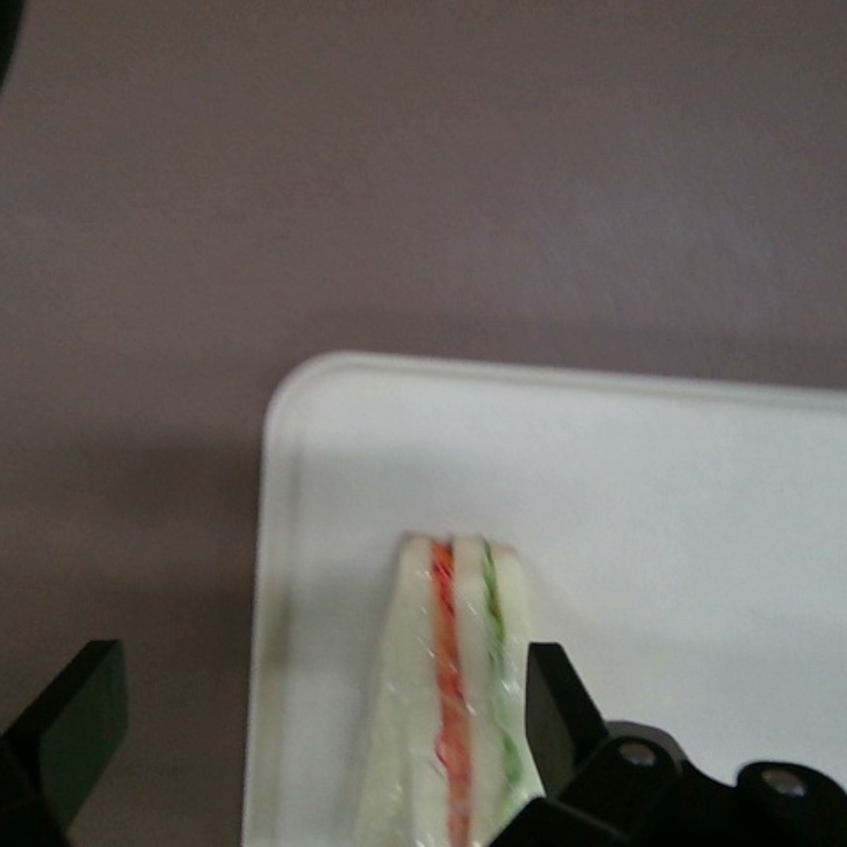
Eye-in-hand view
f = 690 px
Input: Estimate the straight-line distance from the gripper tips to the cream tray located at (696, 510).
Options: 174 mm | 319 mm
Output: 174 mm
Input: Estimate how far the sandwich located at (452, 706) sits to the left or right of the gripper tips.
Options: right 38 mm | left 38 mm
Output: right 38 mm
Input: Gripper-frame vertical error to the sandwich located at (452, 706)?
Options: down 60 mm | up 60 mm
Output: down 60 mm
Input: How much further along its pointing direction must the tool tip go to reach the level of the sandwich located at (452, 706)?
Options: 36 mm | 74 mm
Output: 74 mm
